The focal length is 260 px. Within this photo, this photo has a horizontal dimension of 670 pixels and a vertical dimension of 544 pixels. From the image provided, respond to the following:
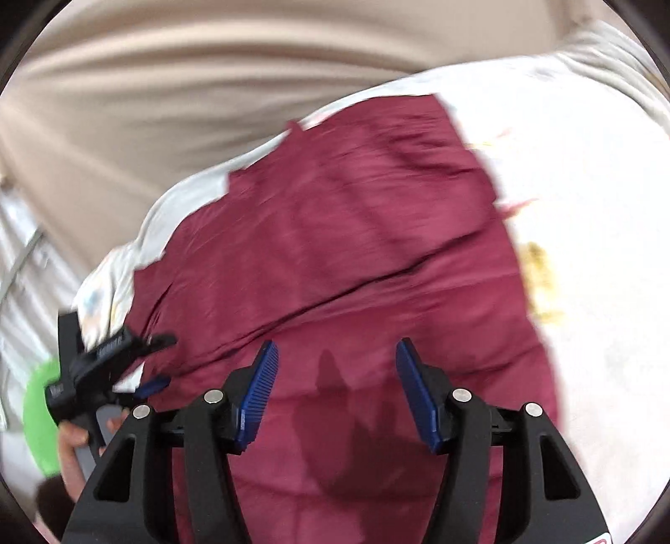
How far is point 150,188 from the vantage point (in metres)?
0.48

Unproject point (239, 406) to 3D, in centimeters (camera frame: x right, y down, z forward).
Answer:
(-3.0, 3.9, 7.0)

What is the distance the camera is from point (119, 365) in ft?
0.64

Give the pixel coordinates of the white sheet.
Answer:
(586, 209)

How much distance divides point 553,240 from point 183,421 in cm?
24.9

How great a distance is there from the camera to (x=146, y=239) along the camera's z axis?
1.700ft

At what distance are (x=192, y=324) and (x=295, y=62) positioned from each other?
0.42m

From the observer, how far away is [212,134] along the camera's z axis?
40.7 centimetres

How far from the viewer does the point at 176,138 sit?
0.39m

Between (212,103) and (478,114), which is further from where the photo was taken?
(212,103)

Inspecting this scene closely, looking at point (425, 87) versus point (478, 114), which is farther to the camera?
point (425, 87)

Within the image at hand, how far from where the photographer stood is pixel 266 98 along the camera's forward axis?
1.189 ft

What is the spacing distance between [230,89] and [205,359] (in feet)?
1.39

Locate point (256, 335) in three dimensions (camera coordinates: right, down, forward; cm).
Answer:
(-7.2, 4.8, 22.5)

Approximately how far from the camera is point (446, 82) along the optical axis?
0.29 metres

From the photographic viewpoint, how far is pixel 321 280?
8.44 inches

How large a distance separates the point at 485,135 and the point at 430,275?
0.20 m

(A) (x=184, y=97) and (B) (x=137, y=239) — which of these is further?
(B) (x=137, y=239)
